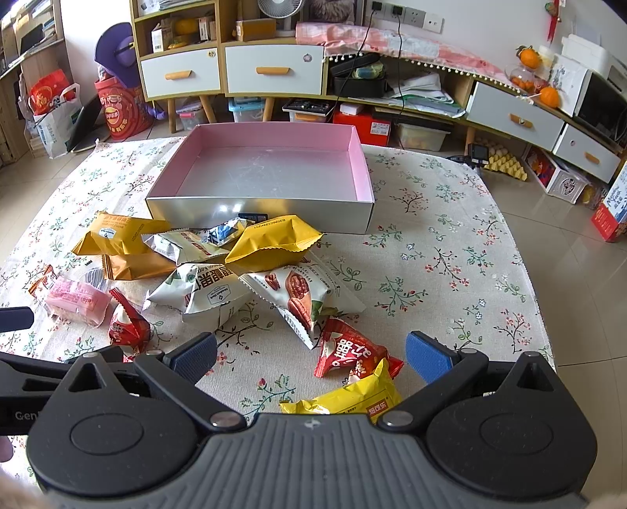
The yellow packet at column 275, row 242 length? Don't use digits. -> Three inches.
How far away does the pink packet at column 68, row 296 sit from the point where this was shot? Don't use digits. -> Nine inches.
Guess how far the flowered cloth at column 436, row 266 is from the lens. Don't use digits. -> Twelve inches.
Can you measure the flowered cloth at column 436, row 266 to the white snack packet at column 205, row 292? Don't use digits. -> Nine inches.
